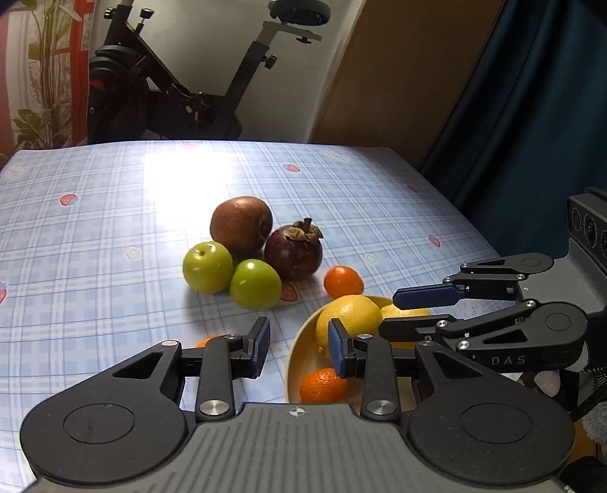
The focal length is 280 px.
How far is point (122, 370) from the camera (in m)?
0.068
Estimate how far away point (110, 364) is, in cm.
17.1
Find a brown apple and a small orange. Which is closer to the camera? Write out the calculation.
Brown apple: at (241, 223), depth ≈ 25.0 cm
Small orange: at (319, 387), depth ≈ 18.2 cm
Comparison: 18.2 < 25.0
Answer: small orange
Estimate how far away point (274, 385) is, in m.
0.207
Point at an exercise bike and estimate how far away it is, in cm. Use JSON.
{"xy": [123, 105], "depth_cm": 77.1}
